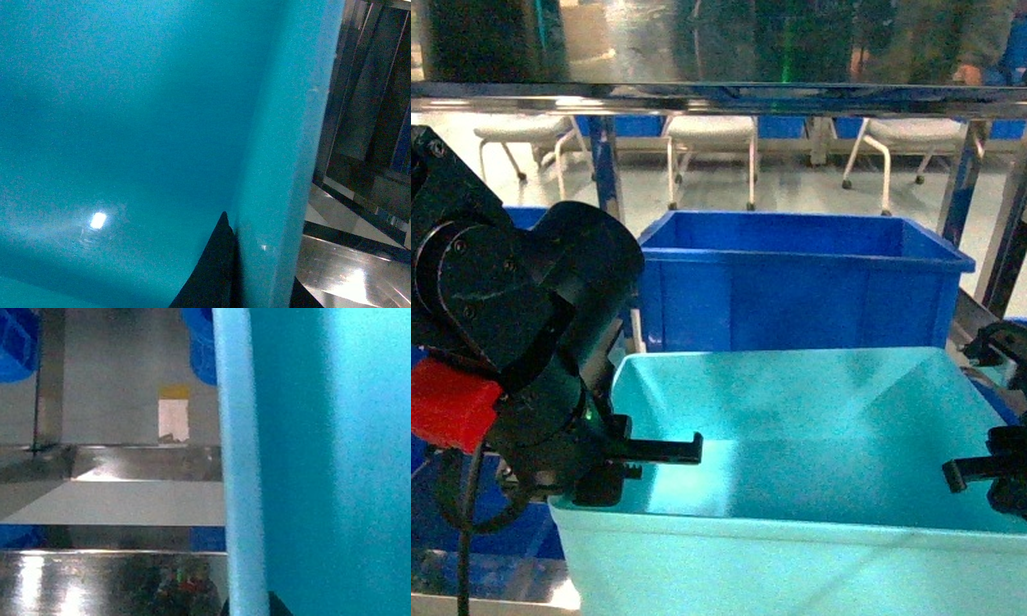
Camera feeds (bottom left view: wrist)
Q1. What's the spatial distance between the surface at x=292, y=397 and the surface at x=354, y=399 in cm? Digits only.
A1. 1.8

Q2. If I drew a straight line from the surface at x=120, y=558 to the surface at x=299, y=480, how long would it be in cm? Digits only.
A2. 7.5

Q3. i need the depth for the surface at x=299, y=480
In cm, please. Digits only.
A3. 15.5

